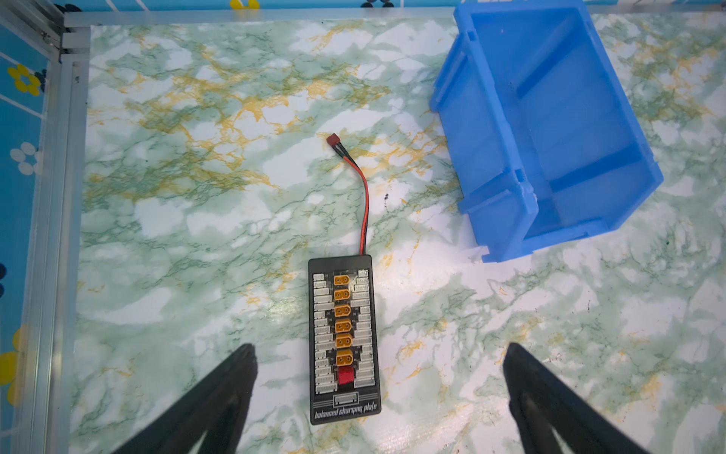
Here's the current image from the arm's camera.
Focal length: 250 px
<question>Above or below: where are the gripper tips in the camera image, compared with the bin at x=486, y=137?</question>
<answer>below</answer>
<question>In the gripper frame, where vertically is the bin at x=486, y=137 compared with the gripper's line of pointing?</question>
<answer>up 1.5 in</answer>
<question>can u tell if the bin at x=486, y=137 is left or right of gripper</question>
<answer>right</answer>
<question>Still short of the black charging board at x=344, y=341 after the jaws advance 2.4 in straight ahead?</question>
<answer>yes</answer>
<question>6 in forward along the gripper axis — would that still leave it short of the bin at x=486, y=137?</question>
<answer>yes</answer>
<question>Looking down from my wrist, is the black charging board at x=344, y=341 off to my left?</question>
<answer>yes</answer>
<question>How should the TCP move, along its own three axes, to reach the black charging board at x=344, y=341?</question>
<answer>left 1.1 in, down 5.2 in, forward 4.4 in</answer>
